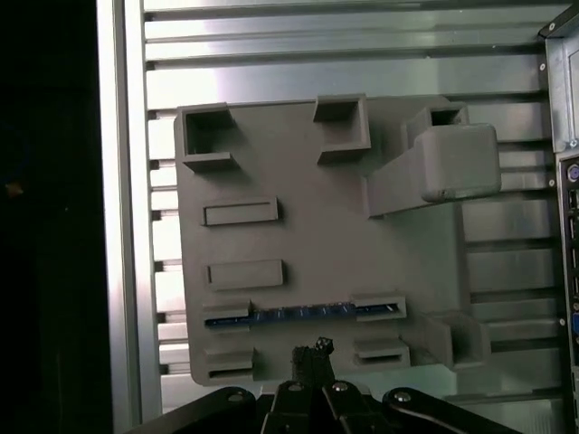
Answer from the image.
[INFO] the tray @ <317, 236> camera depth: 27 cm.
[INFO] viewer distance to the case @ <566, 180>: 27 cm.
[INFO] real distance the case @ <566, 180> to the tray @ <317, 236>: 19 cm.
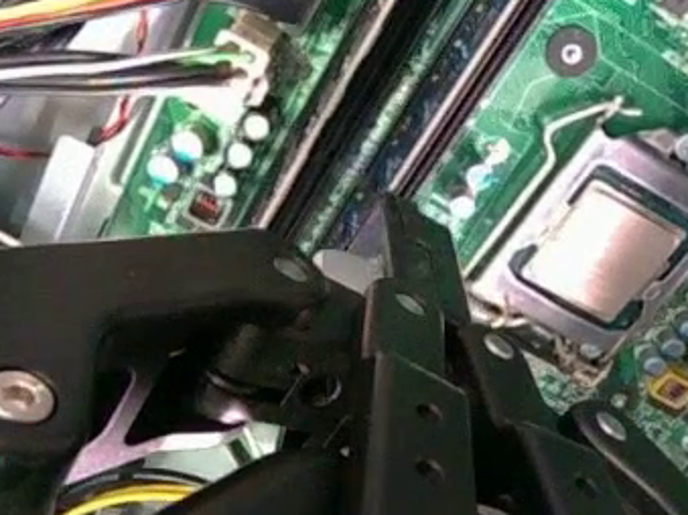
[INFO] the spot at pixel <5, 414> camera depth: 7 cm.
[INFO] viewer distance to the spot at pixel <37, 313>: 9 cm.
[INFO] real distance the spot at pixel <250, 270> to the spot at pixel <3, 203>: 15 cm.
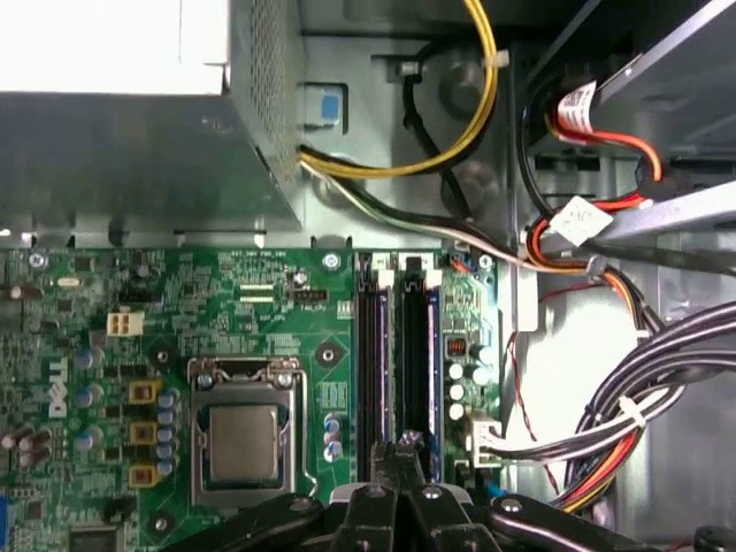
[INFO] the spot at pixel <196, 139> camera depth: 9 cm.
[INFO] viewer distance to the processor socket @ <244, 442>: 20 cm.
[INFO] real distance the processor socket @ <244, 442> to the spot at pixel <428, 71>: 20 cm.
